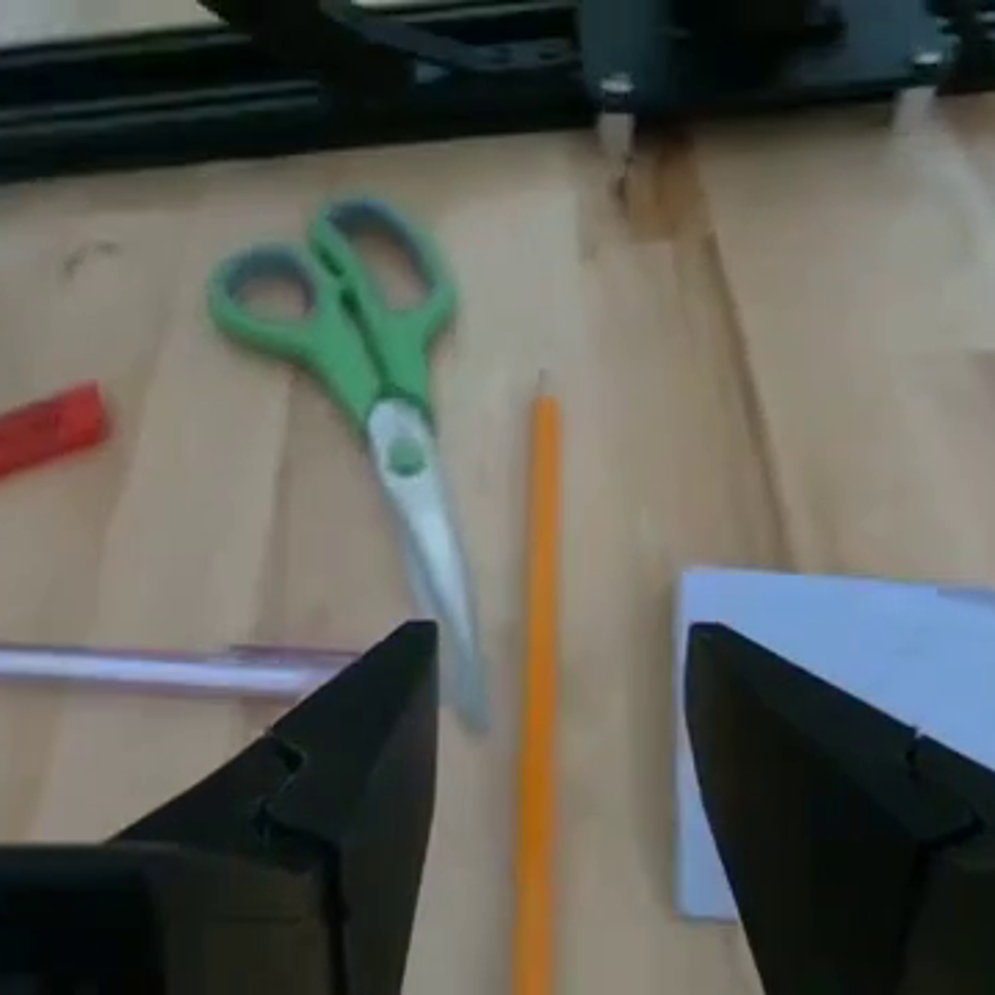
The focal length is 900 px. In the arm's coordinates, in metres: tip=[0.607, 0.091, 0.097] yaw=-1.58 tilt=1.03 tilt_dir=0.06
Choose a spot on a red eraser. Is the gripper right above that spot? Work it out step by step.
Red eraser: at (56, 427)
Where the gripper would land: (589, 887)
Error right in the picture ≈ -0.152 m
Error up in the picture ≈ 0.134 m
Picture right, in the arm's axes = (cos(yaw), sin(yaw)) = (cos(-1.58), sin(-1.58)) = (-0.009, -1.000)
Picture up, in the arm's axes = (-sin(yaw), cos(yaw)) = (1.000, -0.009)
Move = error right * picture right + error up * picture up = -0.152 * (-0.009, -1.000) + 0.134 * (1.000, -0.009) = (0.135, 0.151) m
New position = tip + move = (0.607, 0.091) + (0.135, 0.151) = (0.742, 0.242) m
Length of the move = sqrt(0.135^2 + 0.151^2) = 0.203 m
Lined up (within 0.02 m)? 0.203 >= 0.02, so no
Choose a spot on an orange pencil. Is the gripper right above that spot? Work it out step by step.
Orange pencil: at (534, 841)
Where the gripper would land: (589, 887)
Error right in the picture ≈ -0.011 m
Error up in the picture ≈ 0.009 m
Picture right, in the arm's axes = (cos(yaw), sin(yaw)) = (cos(-1.58), sin(-1.58)) = (-0.009, -1.000)
Picture up, in the arm's axes = (-sin(yaw), cos(yaw)) = (1.000, -0.009)
Move = error right * picture right + error up * picture up = -0.011 * (-0.009, -1.000) + 0.009 * (1.000, -0.009) = (0.009, 0.011) m
New position = tip + move = (0.607, 0.091) + (0.009, 0.011) = (0.616, 0.102) m
Length of the move = sqrt(0.009^2 + 0.011^2) = 0.014 m
Lined up (within 0.02 m)? 0.014 < 0.02, so yes
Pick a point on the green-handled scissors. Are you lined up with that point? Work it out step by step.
Green-handled scissors: at (357, 341)
Where the gripper would land: (589, 887)
Error right in the picture ≈ -0.061 m
Error up in the picture ≈ 0.160 m
Picture right, in the arm's axes = (cos(yaw), sin(yaw)) = (cos(-1.58), sin(-1.58)) = (-0.009, -1.000)
Picture up, in the arm's axes = (-sin(yaw), cos(yaw)) = (1.000, -0.009)
Move = error right * picture right + error up * picture up = -0.061 * (-0.009, -1.000) + 0.160 * (1.000, -0.009) = (0.161, 0.060) m
New position = tip + move = (0.607, 0.091) + (0.161, 0.060) = (0.768, 0.151) m
Length of the move = sqrt(0.161^2 + 0.060^2) = 0.172 m
Lined up (within 0.02 m)? 0.172 >= 0.02, so no
